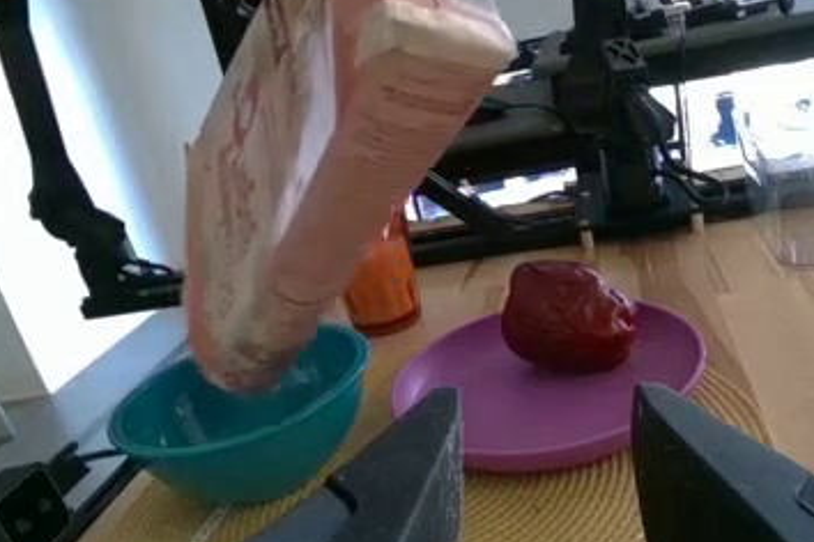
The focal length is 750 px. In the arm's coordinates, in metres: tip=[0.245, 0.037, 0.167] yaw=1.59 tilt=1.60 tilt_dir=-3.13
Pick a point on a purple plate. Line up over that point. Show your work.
Purple plate: at (546, 400)
Where the gripper would land: below the picture
Error right in the picture ≈ -0.004 m
Error up in the picture ≈ 0.323 m
Picture right, in the arm's axes = (cos(yaw), sin(yaw)) = (cos(1.59), sin(1.59)) = (-0.019, 1.000)
Picture up, in the arm's axes = (-sin(yaw), cos(yaw)) = (-1.000, -0.019)
Move = error right * picture right + error up * picture up = -0.004 * (-0.019, 1.000) + 0.323 * (-1.000, -0.019) = (-0.323, -0.010) m
Goal = tip + move = (0.245, 0.037) + (-0.323, -0.010) = (-0.078, 0.027) m
Distance to move = sqrt((-0.323)^2 + (-0.010)^2) = 0.323 m
Lined up already (within 0.02 m)? 0.323 >= 0.02, so no
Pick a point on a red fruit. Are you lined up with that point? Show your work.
Red fruit: at (573, 318)
Where the gripper would land: below the picture
Error right in the picture ≈ 0.022 m
Error up in the picture ≈ 0.333 m
Picture right, in the arm's axes = (cos(yaw), sin(yaw)) = (cos(1.59), sin(1.59)) = (-0.019, 1.000)
Picture up, in the arm's axes = (-sin(yaw), cos(yaw)) = (-1.000, -0.019)
Move = error right * picture right + error up * picture up = 0.022 * (-0.019, 1.000) + 0.333 * (-1.000, -0.019) = (-0.333, 0.016) m
Goal = tip + move = (0.245, 0.037) + (-0.333, 0.016) = (-0.088, 0.053) m
Distance to move = sqrt((-0.333)^2 + 0.016^2) = 0.333 m
Lined up (within 0.02 m)? 0.333 >= 0.02, so no
